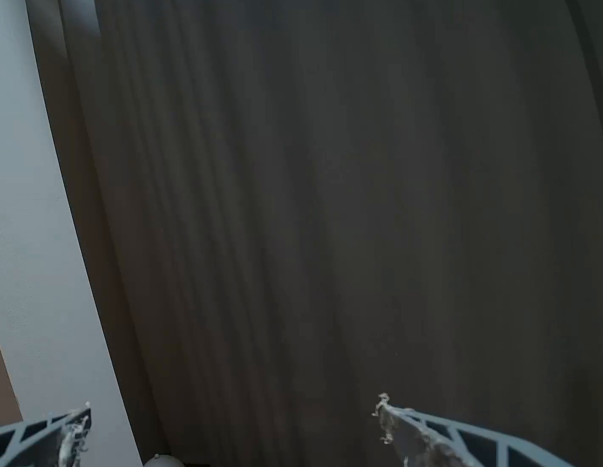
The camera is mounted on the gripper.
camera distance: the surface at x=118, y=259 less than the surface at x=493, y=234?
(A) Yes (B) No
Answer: B
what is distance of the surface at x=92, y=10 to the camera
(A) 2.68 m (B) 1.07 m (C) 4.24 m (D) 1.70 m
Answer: D
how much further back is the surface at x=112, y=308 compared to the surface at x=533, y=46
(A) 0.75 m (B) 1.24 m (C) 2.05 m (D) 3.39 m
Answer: A
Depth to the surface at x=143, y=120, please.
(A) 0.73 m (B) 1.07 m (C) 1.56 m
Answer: C
